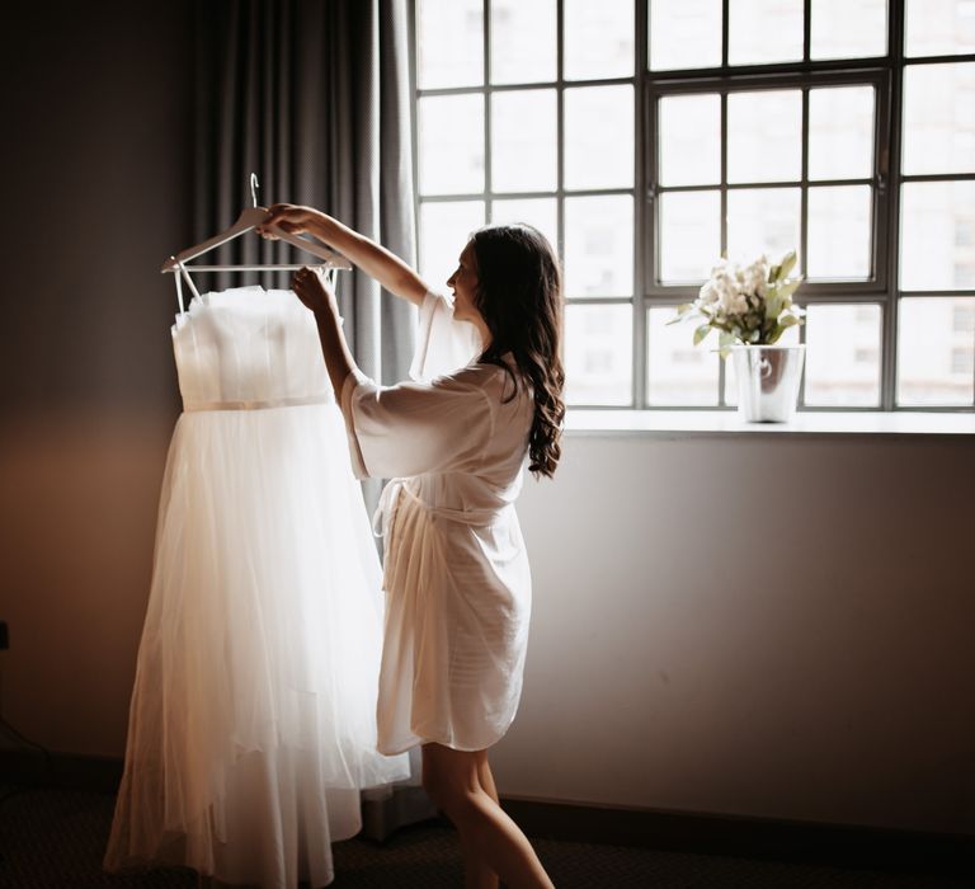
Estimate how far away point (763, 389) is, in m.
2.41
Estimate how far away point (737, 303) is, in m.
2.41
